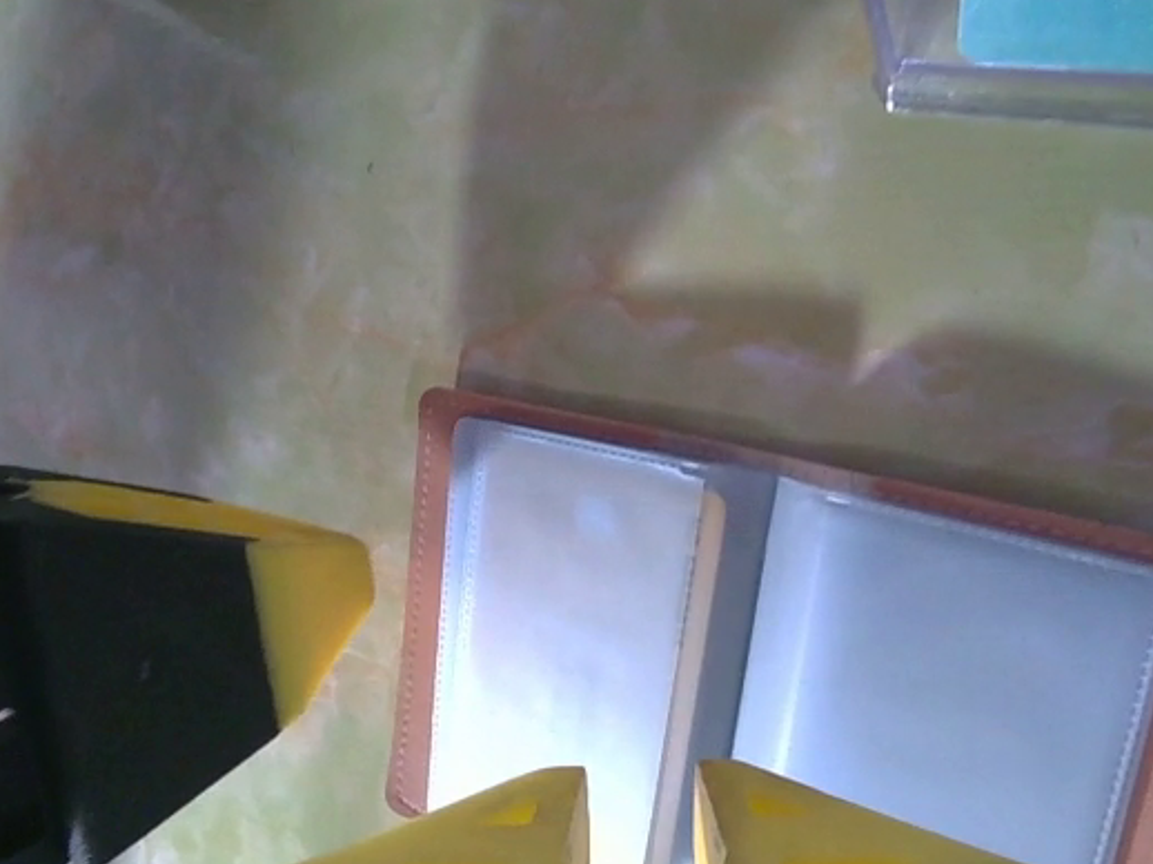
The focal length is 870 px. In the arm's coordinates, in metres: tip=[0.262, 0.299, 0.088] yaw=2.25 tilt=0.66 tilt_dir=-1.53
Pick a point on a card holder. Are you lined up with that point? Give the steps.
Card holder: pixel (951, 691)
Going straight down, the gripper lands at: (832, 663)
Offset right in the image ≈ 0.019 m
Offset up in the image ≈ -0.002 m
Image right, in the arm's axes = (cos(yaw), sin(yaw)) = (cos(2.25), sin(2.25)) = (-0.628, 0.778)
Image up, in the arm's axes = (-sin(yaw), cos(yaw)) = (-0.778, -0.628)
Move = offset right · image right + offset up · image up = 0.019 · (-0.628, 0.778) + (-0.002) · (-0.778, -0.628) = (-0.010, 0.016) m
New position = tip + move = (0.262, 0.299) + (-0.010, 0.016) = (0.252, 0.315) m
Length of the move = √((-0.010)² + 0.016²) = 0.019 m
Lined up (within 0.02 m)? 0.019 < 0.02, so yes
